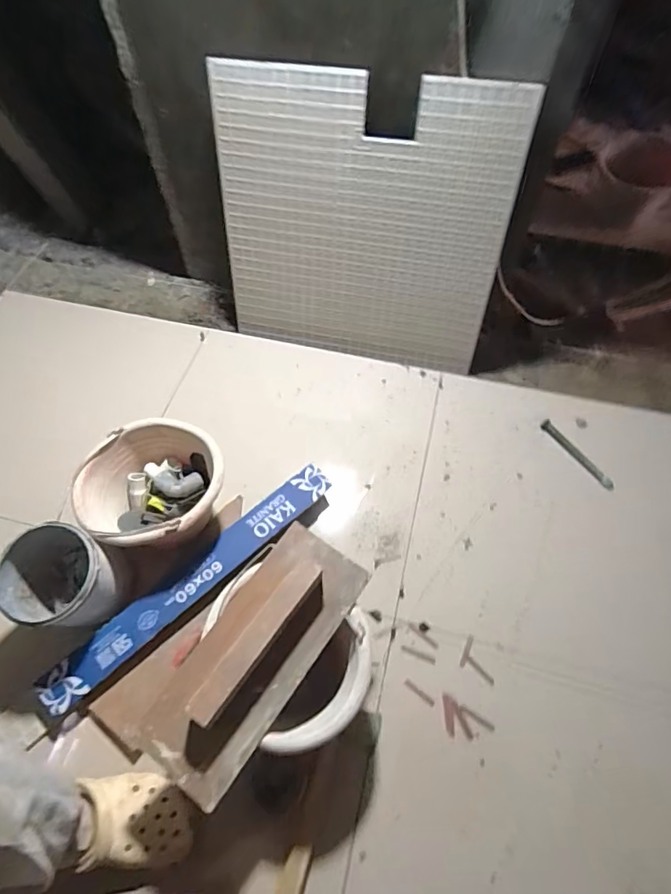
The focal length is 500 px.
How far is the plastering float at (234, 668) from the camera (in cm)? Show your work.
Edges: (325, 540), (166, 773)
Real size: about 40.0 cm
Size in the image = sqrt((325 - 166)^2 + (773 - 540)^2) = 282 px
Distance = focal length * real size / size in the image = 500 * 40.0 / 282 = 70.9 cm
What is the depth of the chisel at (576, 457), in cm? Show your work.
Edges: (542, 422), (613, 490)
Real size: about 21.2 cm
Size in the image = sqrt((613 - 542)^2 + (490 - 422)^2) = 98 px
Distance = focal length * real size / size in the image = 500 * 21.2 / 98 = 108.2 cm
